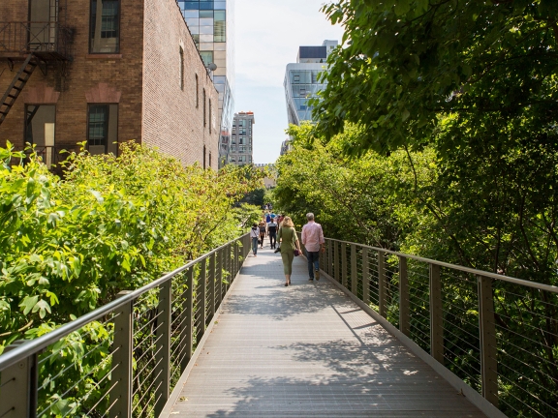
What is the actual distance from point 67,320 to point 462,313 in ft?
18.1

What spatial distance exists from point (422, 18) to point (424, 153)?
4.77 m

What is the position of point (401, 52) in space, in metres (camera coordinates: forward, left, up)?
(4.49, -1.09, 1.40)

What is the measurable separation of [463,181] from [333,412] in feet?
10.7

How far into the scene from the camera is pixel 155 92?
1676cm

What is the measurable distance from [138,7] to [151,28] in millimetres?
877

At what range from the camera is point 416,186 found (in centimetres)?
681

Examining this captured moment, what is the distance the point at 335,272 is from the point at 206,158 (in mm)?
17915

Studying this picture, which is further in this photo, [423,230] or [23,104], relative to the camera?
[23,104]

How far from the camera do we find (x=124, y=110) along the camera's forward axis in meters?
15.3

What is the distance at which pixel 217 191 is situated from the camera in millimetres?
10432

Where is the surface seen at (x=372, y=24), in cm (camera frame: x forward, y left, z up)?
(446, -83, 164)

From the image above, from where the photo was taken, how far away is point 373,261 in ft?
30.0

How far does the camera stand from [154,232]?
4.85 meters

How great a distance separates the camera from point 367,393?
492 centimetres

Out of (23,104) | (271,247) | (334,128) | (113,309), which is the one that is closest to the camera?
(113,309)

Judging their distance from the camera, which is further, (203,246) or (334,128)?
(203,246)

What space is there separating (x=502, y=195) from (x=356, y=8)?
9.50 ft

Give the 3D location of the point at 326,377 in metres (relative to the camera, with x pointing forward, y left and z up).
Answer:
(5.41, -0.52, -1.82)

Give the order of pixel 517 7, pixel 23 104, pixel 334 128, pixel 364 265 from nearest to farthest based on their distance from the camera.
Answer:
1. pixel 517 7
2. pixel 334 128
3. pixel 364 265
4. pixel 23 104

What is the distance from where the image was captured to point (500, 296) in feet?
21.9

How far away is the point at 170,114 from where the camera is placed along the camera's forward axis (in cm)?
1873

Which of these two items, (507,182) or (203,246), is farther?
(203,246)
